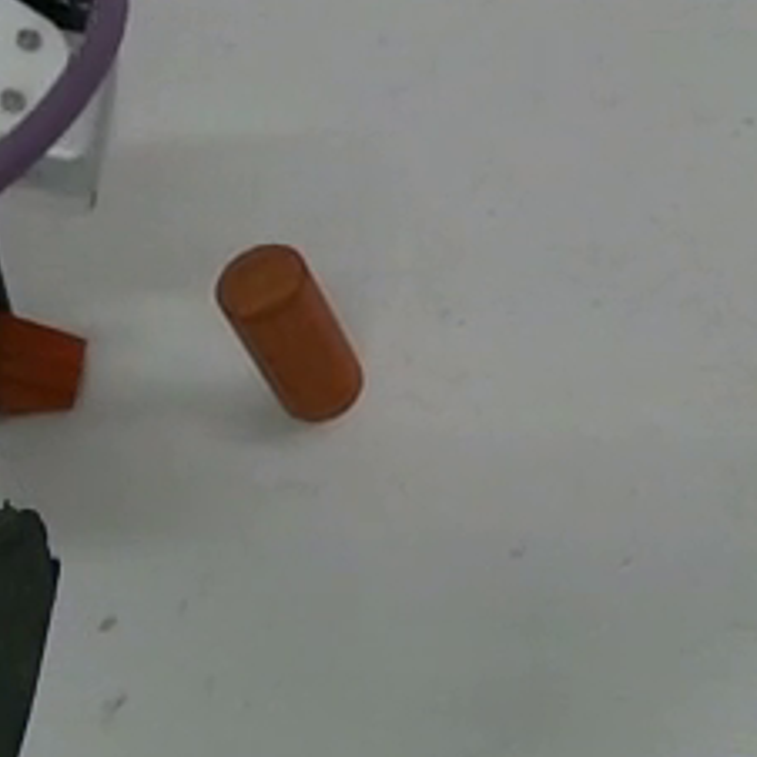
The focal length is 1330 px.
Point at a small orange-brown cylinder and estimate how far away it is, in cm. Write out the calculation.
Pixel: (269, 293)
Opposite edges: (252, 356), (331, 312)
Apparent span = √((331 - 252)² + (356 - 312)²) = 90 px
Actual span ≈ 2.7 cm
Depth = focal length · actual span / apparent span = 1330 · 2.7 / 90 = 39.9 cm
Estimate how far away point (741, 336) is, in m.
0.413
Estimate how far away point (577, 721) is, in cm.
35.7
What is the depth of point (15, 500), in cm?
44.0
